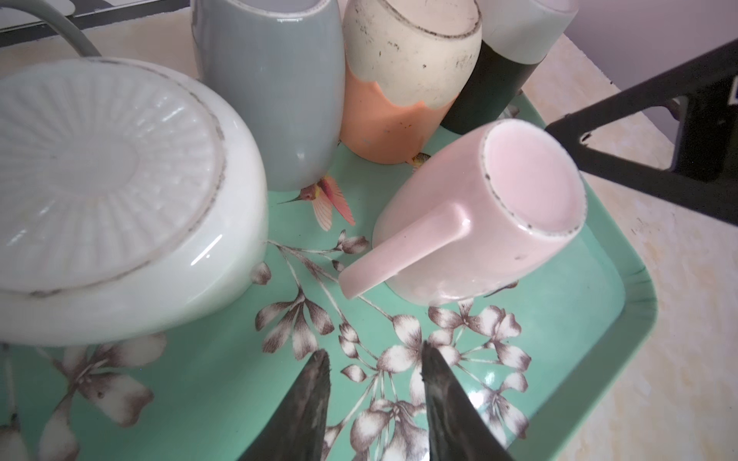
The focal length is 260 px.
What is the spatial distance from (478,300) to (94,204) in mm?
210

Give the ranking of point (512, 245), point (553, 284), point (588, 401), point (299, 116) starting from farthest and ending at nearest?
point (553, 284), point (588, 401), point (299, 116), point (512, 245)

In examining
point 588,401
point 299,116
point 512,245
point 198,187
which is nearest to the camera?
point 198,187

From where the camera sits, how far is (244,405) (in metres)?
0.137

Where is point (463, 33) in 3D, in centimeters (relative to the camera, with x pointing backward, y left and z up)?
(-13.9, -4.9, 9.4)

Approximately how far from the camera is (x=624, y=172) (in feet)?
0.396

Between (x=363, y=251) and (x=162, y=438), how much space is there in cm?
13.7

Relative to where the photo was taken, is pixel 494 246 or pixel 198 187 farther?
pixel 494 246

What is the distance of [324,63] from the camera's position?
0.115m

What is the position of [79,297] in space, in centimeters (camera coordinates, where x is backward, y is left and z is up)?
(-6.6, 7.5, -1.8)

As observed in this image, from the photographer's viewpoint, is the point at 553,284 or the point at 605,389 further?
the point at 553,284

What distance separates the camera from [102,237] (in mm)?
68

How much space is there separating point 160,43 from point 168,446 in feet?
0.807

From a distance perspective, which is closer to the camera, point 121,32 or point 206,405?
point 206,405

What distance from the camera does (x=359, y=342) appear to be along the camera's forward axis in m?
0.163

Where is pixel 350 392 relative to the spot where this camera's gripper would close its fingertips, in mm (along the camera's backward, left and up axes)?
(-57, 13, -44)

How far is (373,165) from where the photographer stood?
0.691ft

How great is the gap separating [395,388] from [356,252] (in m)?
0.084

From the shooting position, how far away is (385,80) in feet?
0.495

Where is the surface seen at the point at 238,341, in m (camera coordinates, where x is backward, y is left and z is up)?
(-0.146, 0.076, -0.064)

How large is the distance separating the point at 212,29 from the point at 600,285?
1.088ft

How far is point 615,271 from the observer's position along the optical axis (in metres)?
0.250

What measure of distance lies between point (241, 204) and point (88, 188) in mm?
38

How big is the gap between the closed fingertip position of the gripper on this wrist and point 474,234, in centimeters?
6.2

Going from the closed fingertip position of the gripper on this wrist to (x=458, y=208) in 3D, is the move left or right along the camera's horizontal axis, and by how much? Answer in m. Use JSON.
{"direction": "right", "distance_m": 0.035}

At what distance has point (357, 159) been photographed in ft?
0.686

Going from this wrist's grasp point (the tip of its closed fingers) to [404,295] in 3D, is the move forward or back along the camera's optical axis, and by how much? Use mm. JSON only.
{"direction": "forward", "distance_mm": 80}
